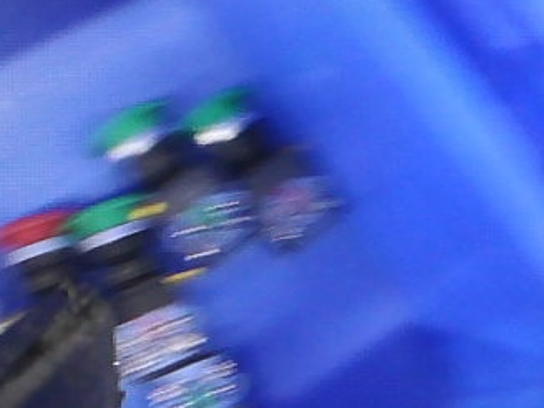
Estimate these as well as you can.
From point (7,108), how far is point (475,4) in millimeters? Leave out the unit.
=> 230
From point (344,179), how far is point (357,78) in millimeters? Leave out the unit.
=> 81
From point (168,357), how far is point (247,310) in millimeters? Leave out the unit.
=> 48
Point (168,357) and point (357,78): which of them is farther from the lens?
=> point (168,357)
